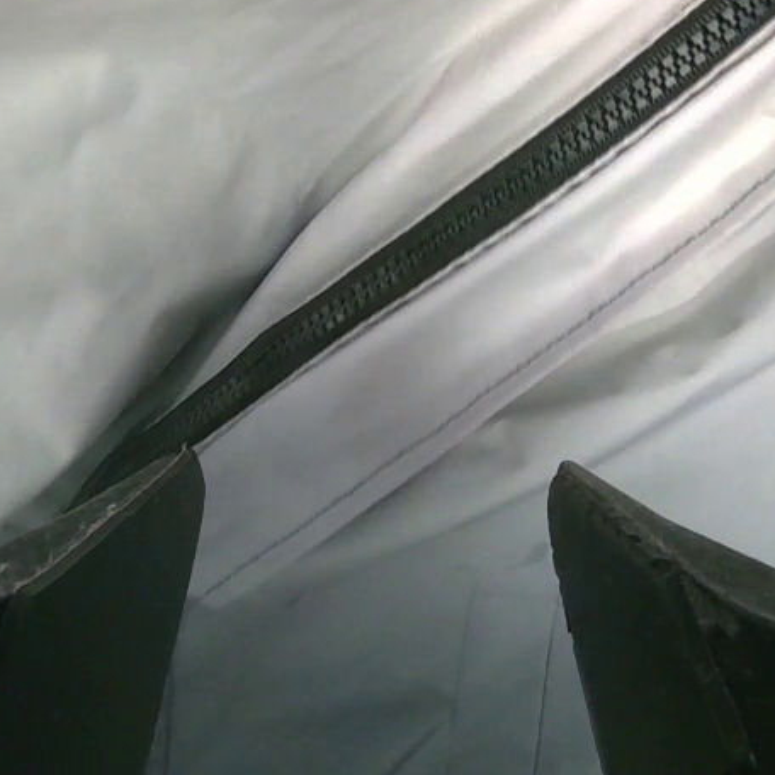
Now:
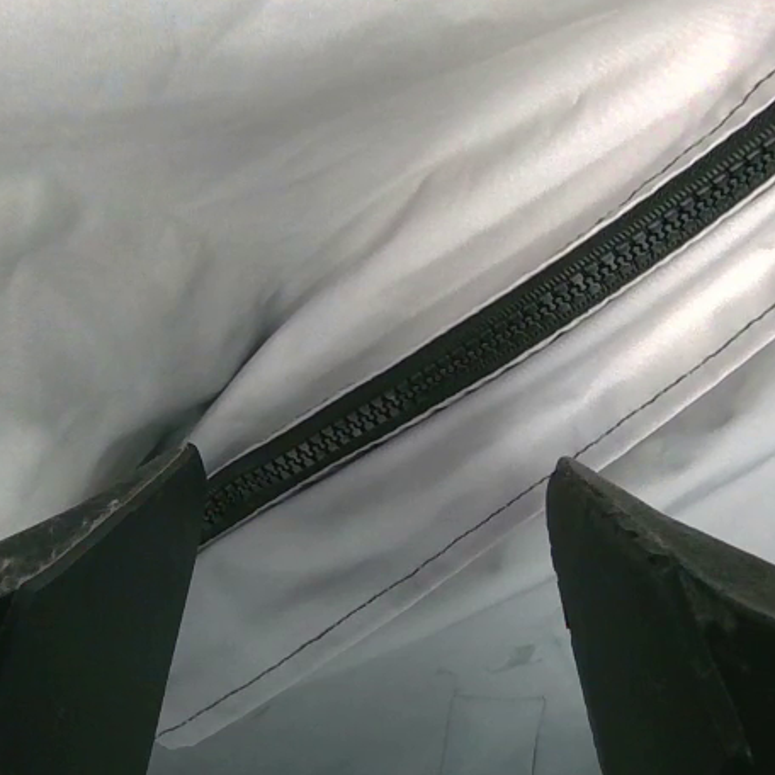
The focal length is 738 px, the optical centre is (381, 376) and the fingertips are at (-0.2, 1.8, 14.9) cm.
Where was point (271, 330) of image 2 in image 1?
[309, 218]
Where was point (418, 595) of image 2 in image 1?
[425, 462]
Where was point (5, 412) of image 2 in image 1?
[69, 275]
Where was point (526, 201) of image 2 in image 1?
[538, 72]
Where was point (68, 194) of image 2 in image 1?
[127, 73]
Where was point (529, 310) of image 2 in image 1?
[539, 158]
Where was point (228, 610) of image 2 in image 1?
[266, 468]
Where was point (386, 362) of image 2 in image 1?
[410, 222]
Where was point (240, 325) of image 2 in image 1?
[281, 212]
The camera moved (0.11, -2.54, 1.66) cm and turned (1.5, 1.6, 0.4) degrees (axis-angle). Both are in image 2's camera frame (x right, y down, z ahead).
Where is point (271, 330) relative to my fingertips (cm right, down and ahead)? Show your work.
Same point in image 1: (309, 218)
Lens distortion: small
Corrected for the turn = (309, 218) rotated by (-1.5, -1.6, -0.4) degrees = (288, 238)
Shift in y = 238 - 330 = -92 px
Pixels from centre = 238 - 376 = -138 px
Depth = (focal length * move down - pixels from centre * move ahead) / shift = (738 * (-2.54) - (-138) * 1.66) / (-92) = (-1874.52 - (-229.08)) / (-92) = -1645.44 / (-92) = 17.9 cm
Right of the camera = (x - centre x) * depth / focal length = (271 - 381) * 17.9 / 738 = -2.7 cm
Down from the camera = (y - centre y) * depth / focal length = (330 - 376) * 17.9 / 738 = -1.1 cm
Offset = (right, down, depth) - fingertips = (-2.7, -1.1, 17.9) - (-0.2, 1.8, 14.9) = (-2.5, -2.9, 3.0) cm
If I closed now, would that point be between the fingertips? no
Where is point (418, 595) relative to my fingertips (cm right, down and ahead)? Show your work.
Same point in image 1: (425, 462)
Lens distortion: small
Corrected for the turn = (425, 462) rotated by (-1.5, -1.6, -0.4) degrees = (405, 481)
Shift in y = 481 - 595 = -114 px
Pixels from centre = 481 - 376 = 105 px
Depth = (focal length * move down - pixels from centre * move ahead) / shift = (738 * (-2.54) - 105 * 1.66) / (-114) = (-1874.52 - 174.3) / (-114) = -2048.82 / (-114) = 18.0 cm
Right of the camera = (x - centre x) * depth / focal length = (418 - 381) * 18.0 / 738 = 0.9 cm
Down from the camera = (y - centre y) * depth / focal length = (595 - 376) * 18.0 / 738 = 5.3 cm
Offset = (right, down, depth) - fingertips = (0.9, 5.3, 18.0) - (-0.2, 1.8, 14.9) = (1.1, 3.5, 3.1) cm
If I closed now, would that point be between the fingertips? no
